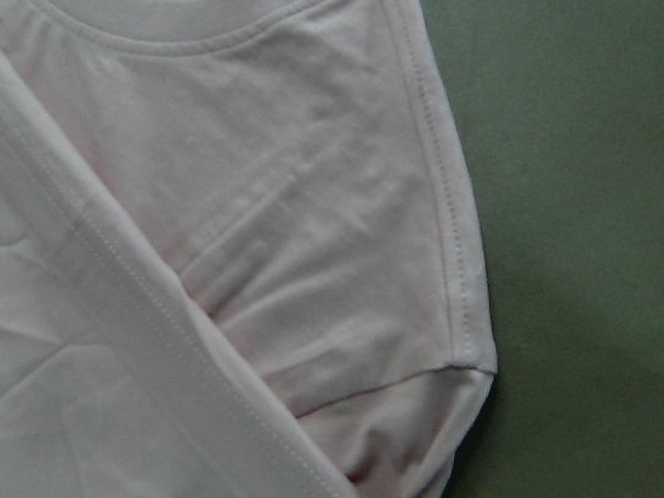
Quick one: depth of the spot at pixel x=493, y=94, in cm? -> 16.7 cm
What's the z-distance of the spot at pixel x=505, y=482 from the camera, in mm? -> 156 mm
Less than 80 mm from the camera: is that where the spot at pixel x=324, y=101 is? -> No
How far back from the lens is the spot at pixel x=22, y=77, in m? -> 0.195 m
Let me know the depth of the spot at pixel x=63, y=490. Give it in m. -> 0.175 m
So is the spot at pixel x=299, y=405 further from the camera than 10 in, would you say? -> No
